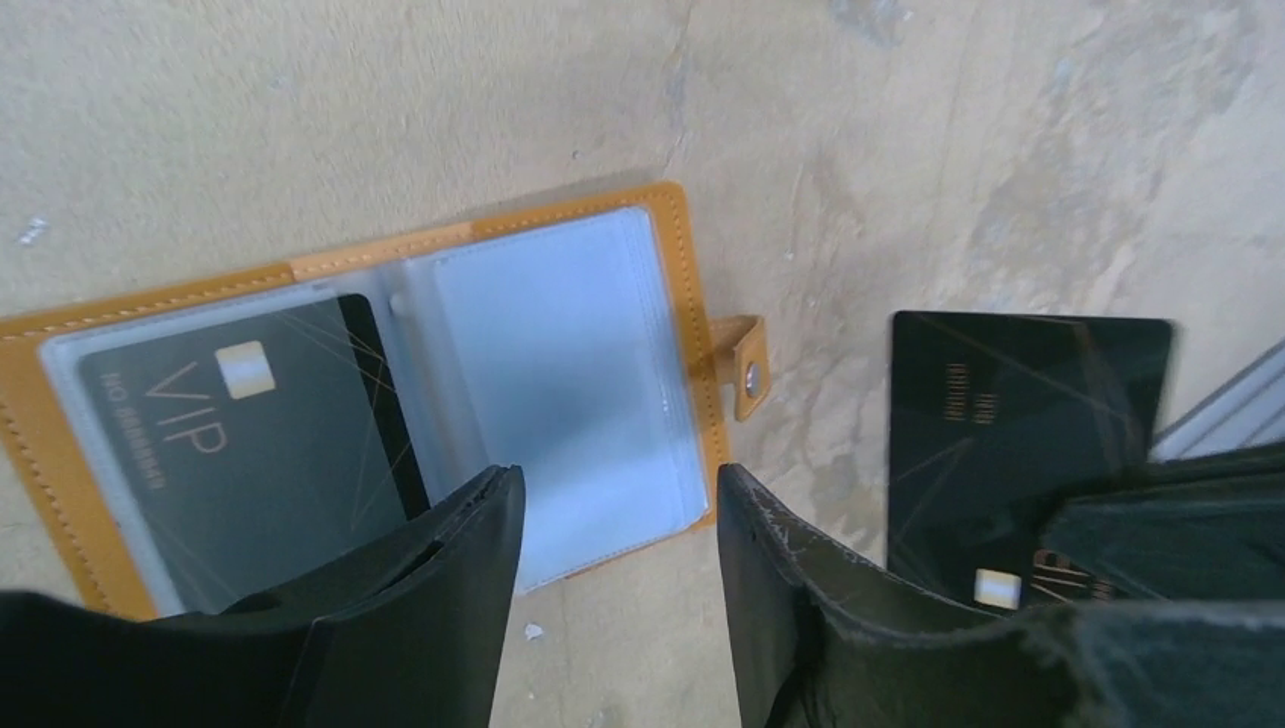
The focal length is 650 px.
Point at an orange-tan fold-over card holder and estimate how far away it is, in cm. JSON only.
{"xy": [252, 410], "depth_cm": 13.8}
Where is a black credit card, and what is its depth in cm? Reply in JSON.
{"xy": [1023, 390], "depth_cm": 14.0}
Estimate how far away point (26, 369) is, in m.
0.13
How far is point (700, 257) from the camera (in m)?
0.20
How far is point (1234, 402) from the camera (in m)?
0.40
